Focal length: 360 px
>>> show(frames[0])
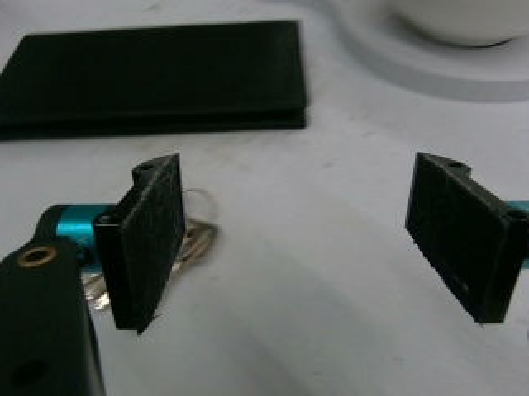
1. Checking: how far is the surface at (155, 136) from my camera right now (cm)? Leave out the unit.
20.4
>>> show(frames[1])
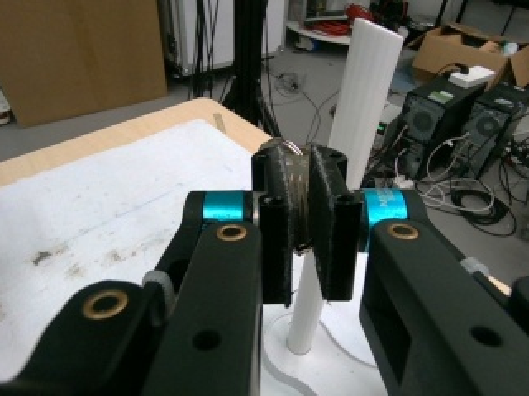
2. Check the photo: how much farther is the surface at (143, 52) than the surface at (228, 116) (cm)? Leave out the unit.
120.8
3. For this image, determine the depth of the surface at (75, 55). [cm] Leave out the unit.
165.5
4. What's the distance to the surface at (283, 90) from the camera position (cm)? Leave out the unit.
231.0
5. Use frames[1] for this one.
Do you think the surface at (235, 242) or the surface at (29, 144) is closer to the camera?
surface at (235, 242)
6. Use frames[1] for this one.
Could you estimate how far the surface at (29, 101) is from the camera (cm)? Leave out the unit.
164.5
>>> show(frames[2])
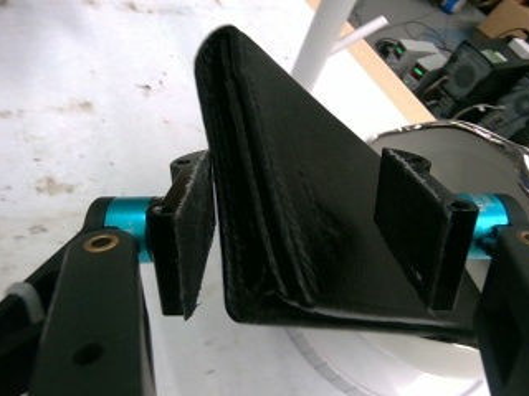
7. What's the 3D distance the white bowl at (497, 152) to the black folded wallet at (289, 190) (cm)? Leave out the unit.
15.6
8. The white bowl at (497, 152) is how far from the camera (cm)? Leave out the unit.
20.0
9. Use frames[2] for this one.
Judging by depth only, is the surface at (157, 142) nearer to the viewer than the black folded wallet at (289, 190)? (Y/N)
N.
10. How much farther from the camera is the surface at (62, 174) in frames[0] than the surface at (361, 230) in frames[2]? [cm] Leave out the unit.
6.9
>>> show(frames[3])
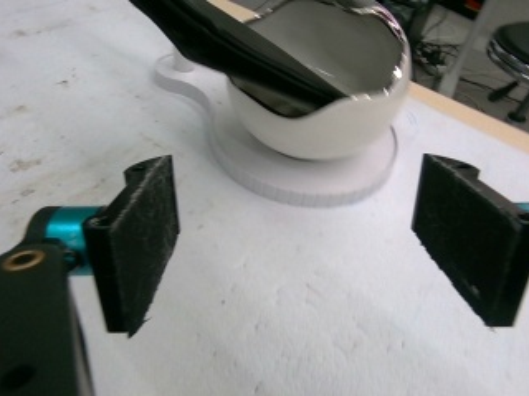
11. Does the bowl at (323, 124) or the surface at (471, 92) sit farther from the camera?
surface at (471, 92)
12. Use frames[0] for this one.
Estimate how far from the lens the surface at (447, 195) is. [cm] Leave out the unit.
9.1
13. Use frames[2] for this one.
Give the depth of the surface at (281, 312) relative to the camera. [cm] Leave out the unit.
9.6
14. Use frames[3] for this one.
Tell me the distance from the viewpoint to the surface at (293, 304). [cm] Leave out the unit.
22.1
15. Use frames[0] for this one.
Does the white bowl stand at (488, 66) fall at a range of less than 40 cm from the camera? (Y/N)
Y.
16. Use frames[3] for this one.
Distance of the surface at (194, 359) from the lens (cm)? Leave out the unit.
19.4
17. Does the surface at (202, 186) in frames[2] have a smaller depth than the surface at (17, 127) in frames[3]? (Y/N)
Y.
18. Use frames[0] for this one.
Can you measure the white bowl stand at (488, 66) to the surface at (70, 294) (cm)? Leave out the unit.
24.0
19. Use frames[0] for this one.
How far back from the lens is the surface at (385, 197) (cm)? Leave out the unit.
17.0
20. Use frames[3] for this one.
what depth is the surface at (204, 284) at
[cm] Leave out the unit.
22.4
